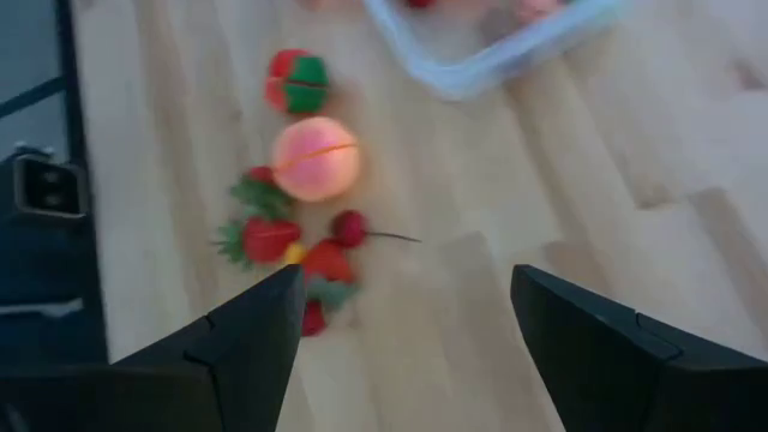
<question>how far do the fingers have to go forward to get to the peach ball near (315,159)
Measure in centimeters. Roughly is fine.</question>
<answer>roughly 13 cm</answer>
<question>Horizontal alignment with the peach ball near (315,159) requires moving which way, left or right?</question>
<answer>left</answer>
